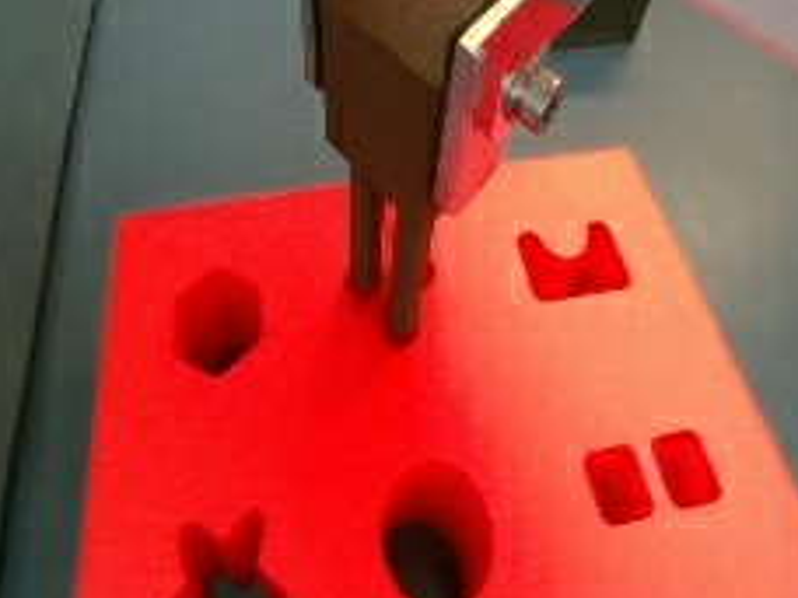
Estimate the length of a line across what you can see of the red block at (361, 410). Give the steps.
Physical span ~ 23.1 cm
Endpoints: (99, 410), (757, 410)
Span in pixels = 757 - 99 = 658 px
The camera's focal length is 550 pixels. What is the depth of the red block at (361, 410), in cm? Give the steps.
Depth = focal length * physical span / span in pixels = 550 * 23.1 / 658 = 19.3 cm
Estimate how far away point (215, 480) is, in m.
0.18
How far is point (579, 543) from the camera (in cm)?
17.1
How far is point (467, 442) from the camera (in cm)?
18.5
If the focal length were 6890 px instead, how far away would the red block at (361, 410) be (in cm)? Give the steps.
Depth = focal length * physical span / span in pixels = 6890 * 23.1 / 658 = 241.9 cm
